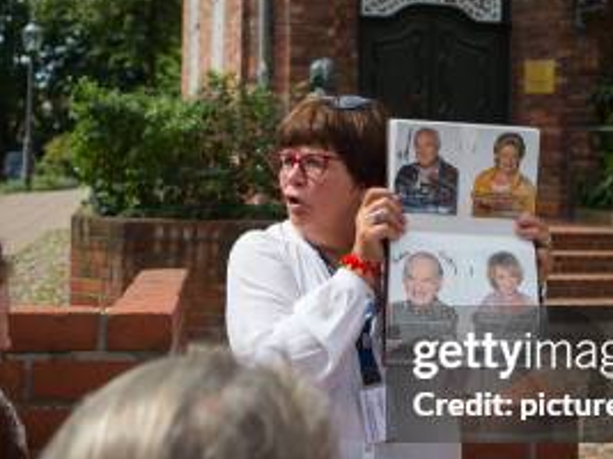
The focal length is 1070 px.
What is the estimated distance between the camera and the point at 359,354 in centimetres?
231

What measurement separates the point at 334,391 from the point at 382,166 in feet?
1.76

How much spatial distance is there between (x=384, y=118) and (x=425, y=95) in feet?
36.1

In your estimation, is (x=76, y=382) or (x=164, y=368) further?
(x=76, y=382)

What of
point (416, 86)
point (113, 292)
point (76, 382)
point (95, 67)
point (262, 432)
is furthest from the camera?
point (95, 67)

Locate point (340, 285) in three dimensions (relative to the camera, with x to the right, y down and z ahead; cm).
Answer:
(7, 11, 219)

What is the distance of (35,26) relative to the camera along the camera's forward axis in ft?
127

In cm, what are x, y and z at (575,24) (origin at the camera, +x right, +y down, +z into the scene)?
(321, -246, 1305)

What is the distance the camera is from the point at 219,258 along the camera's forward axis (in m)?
8.78

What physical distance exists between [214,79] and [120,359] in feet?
25.1

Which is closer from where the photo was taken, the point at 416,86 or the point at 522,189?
the point at 522,189

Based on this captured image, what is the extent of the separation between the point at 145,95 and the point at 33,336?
7.53 m

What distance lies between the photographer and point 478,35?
1333cm

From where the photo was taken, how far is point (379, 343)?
2.29 metres

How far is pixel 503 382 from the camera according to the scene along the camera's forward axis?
2399 mm

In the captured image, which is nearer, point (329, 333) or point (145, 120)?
point (329, 333)

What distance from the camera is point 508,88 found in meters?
13.5

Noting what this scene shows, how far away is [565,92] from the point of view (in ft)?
42.9

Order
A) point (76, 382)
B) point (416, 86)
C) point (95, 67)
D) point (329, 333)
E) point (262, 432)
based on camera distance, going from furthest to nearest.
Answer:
point (95, 67) > point (416, 86) > point (76, 382) > point (329, 333) > point (262, 432)

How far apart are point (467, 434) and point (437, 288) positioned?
3.24ft

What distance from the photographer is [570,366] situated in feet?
7.78

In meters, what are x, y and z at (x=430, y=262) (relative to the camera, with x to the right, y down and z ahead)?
(0.26, 0.07, 2.24)

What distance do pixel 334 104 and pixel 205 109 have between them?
727 centimetres
